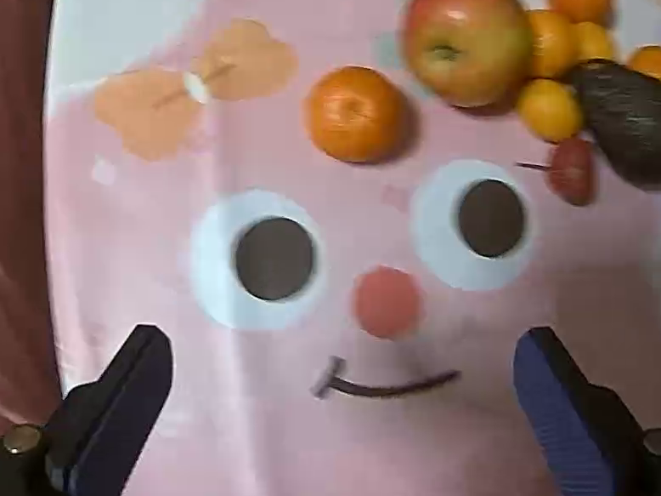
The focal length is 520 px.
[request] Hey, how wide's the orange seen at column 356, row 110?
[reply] 5 cm, roughly.
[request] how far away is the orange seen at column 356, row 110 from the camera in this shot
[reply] 24 cm.
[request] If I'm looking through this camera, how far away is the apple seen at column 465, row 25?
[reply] 23 cm.
